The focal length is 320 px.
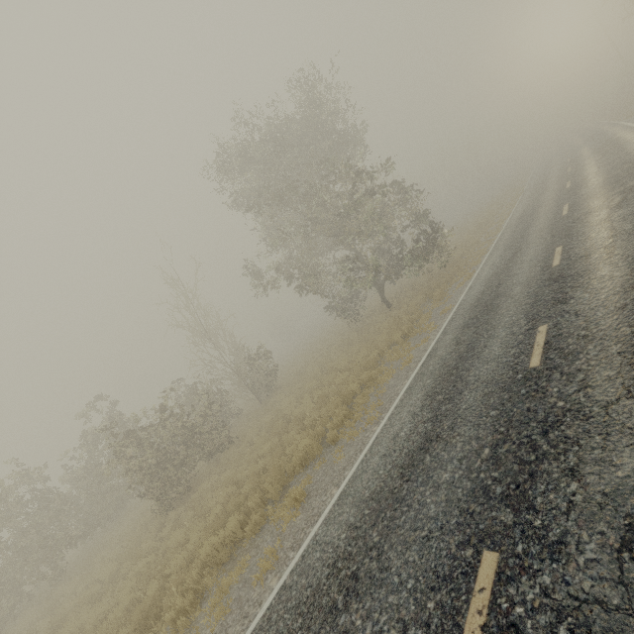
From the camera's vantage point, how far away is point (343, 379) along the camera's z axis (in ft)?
44.6

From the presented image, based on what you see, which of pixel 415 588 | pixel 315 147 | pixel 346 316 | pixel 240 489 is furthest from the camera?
pixel 346 316

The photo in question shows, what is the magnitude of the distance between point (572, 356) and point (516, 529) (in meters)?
3.26

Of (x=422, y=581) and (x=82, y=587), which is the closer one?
(x=422, y=581)

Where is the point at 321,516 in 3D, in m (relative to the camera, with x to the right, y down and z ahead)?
(0.09, 4.00, 6.36)

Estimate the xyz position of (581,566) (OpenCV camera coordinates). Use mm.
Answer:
(2391, 2257, 2871)

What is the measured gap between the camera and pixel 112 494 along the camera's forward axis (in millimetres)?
19141

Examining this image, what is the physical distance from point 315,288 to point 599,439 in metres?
16.3

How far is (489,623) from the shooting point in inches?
116

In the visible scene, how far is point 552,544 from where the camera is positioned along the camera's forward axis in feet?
10.4

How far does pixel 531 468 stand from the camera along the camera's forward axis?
4039 millimetres

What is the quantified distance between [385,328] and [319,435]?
725 centimetres

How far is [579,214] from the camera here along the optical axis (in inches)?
460

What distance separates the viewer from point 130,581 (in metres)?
9.34

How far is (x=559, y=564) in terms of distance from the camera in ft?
9.80

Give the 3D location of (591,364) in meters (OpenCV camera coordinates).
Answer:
(4.25, 0.73, 4.90)

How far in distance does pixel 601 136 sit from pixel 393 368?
29.1 m

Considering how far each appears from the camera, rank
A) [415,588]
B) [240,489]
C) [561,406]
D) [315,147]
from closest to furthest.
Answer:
[415,588]
[561,406]
[240,489]
[315,147]

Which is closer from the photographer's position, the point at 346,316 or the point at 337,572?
the point at 337,572

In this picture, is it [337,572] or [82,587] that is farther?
[82,587]
